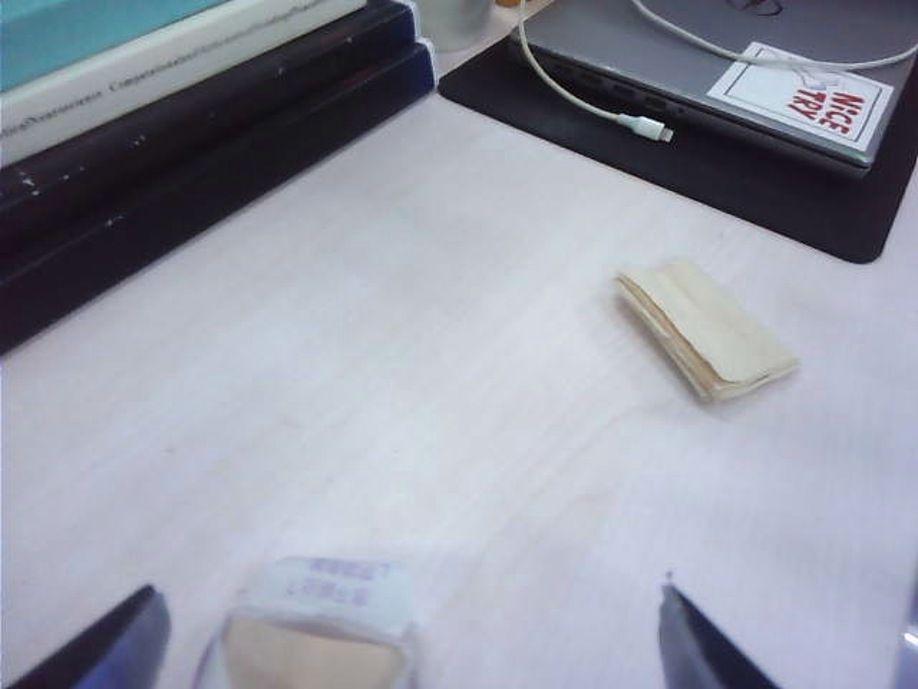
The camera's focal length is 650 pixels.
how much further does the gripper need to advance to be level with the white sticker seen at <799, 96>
Around 0.345 m.
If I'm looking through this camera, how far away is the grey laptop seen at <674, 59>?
Around 0.406 m.
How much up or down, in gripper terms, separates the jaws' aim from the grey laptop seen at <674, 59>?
Up: 0.038 m.
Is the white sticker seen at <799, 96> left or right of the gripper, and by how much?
Right: 0.199 m.
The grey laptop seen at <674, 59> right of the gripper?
Yes.
